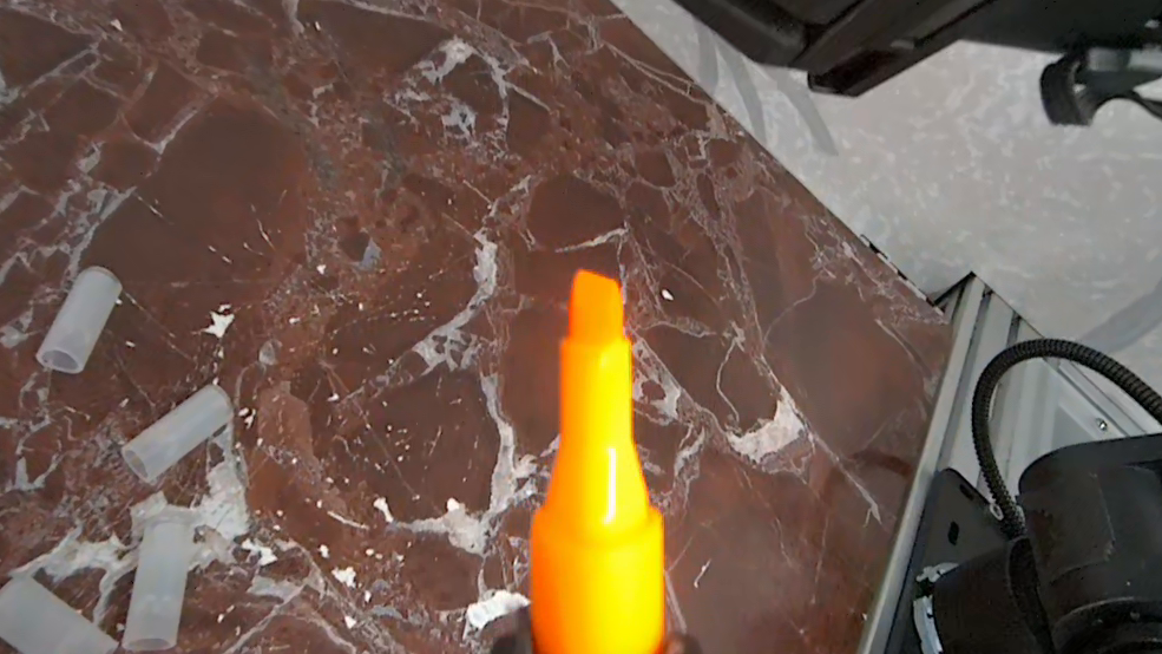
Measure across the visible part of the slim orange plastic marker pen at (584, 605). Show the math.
True size: about 1.4 cm
Opposite edges: (531, 605), (665, 605)
Apparent size = 665 - 531 = 134 px
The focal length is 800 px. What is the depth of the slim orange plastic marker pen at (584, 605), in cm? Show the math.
Depth = focal length * true size / apparent size = 800 * 1.4 / 134 = 8.4 cm
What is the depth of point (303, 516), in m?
0.30
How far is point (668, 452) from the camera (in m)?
0.41
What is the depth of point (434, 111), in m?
0.47
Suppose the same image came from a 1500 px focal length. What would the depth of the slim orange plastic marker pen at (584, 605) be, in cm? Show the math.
Depth = focal length * true size / apparent size = 1500 * 1.4 / 134 = 15.7 cm
